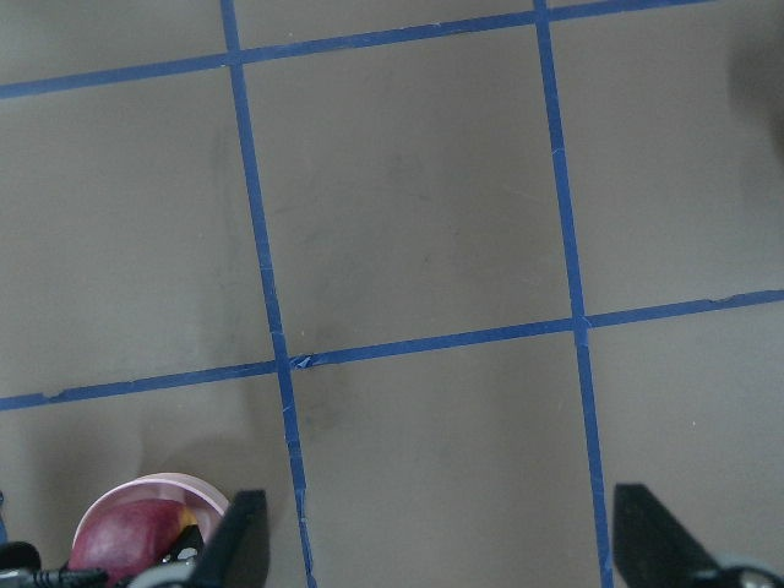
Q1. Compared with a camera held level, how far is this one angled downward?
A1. about 86 degrees

